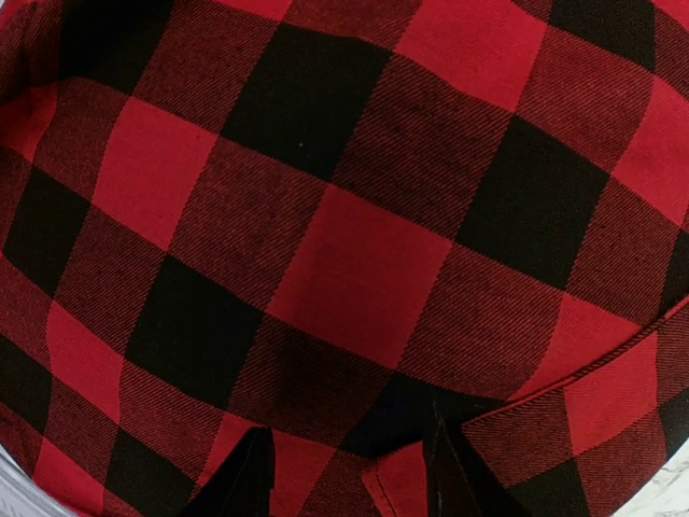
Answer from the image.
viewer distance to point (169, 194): 106 millimetres
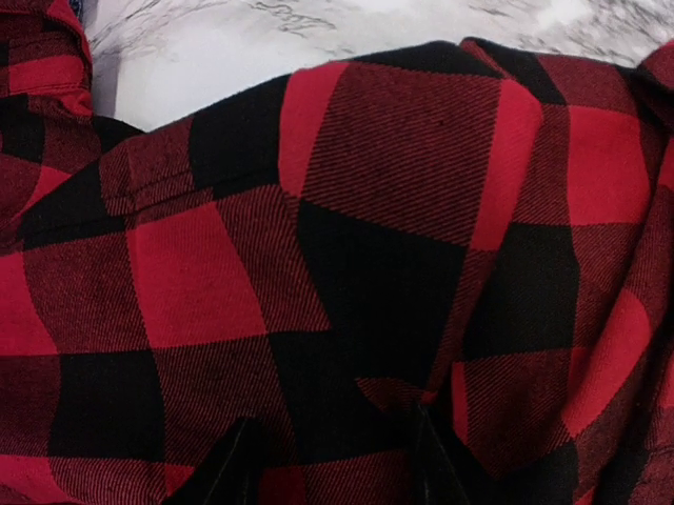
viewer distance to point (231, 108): 95 millimetres
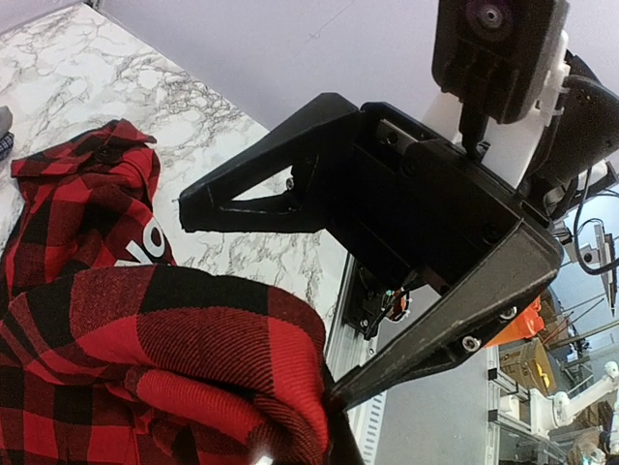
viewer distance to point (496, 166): 144 millimetres
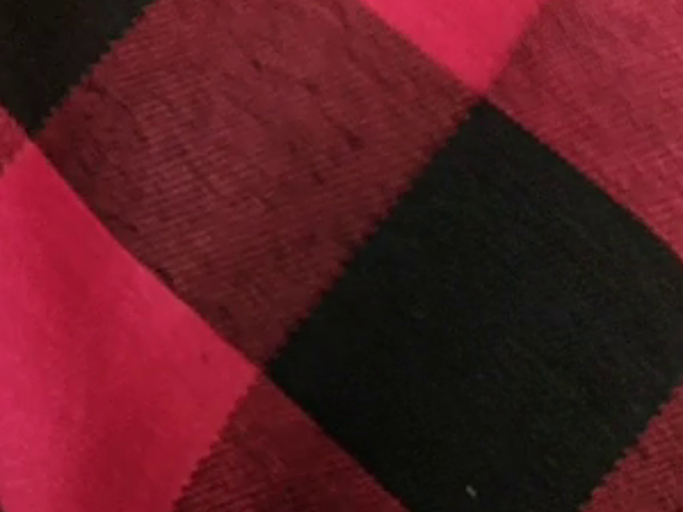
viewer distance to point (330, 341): 88 millimetres
